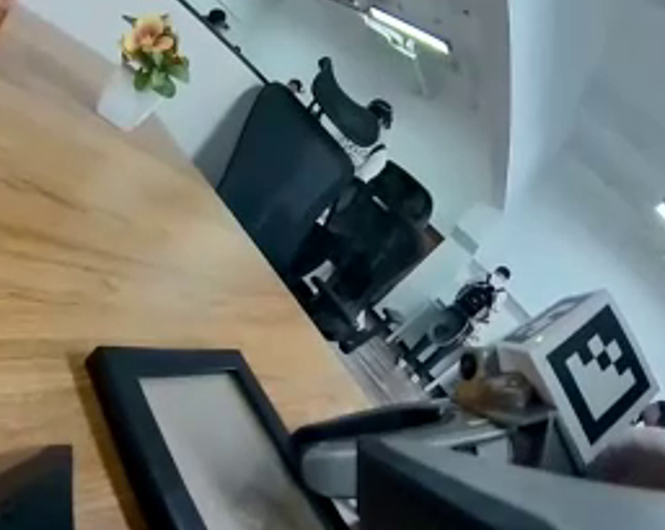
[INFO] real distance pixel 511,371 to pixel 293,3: 6.2 metres
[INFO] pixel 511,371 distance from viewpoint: 0.2 metres
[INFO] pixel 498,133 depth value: 3.0 metres
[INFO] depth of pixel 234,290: 0.3 metres
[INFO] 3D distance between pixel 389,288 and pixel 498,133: 2.0 metres
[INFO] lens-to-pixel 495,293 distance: 4.1 metres
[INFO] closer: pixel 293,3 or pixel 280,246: pixel 280,246
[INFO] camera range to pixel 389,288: 1.8 metres
